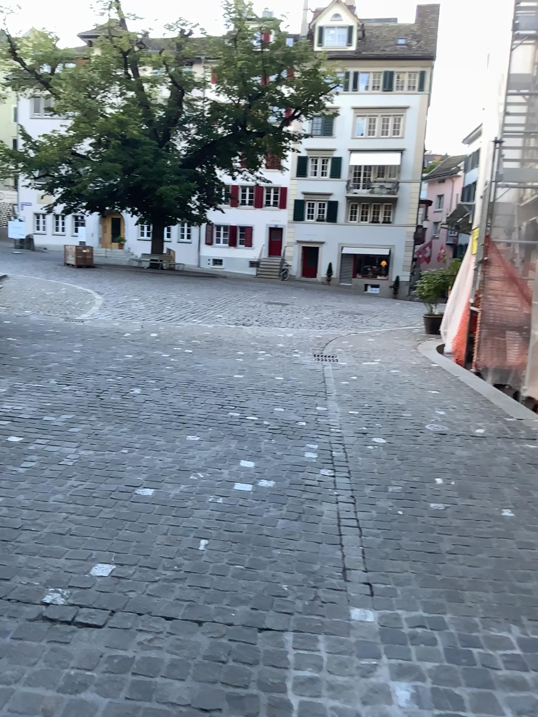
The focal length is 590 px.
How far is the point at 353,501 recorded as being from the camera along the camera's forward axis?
342 cm

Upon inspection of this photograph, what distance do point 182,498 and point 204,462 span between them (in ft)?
2.00

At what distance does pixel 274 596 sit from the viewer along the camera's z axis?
7.84 feet

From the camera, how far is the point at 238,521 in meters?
3.06

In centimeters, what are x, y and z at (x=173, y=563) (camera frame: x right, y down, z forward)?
(-41, 92, 257)

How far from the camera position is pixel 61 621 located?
2115mm

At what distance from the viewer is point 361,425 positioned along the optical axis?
4945 millimetres

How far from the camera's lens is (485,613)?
7.70 feet

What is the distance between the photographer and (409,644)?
7.04 ft

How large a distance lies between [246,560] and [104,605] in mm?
676

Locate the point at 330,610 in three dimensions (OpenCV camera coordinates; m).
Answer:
(0.25, 1.02, 2.33)

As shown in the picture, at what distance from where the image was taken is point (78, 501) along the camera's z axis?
123 inches

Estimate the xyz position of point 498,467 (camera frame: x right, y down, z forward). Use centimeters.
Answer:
(158, 80, 406)

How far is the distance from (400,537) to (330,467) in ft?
3.32

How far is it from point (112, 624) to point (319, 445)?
2477 mm

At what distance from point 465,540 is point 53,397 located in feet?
11.4

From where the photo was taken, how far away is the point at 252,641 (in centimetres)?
210
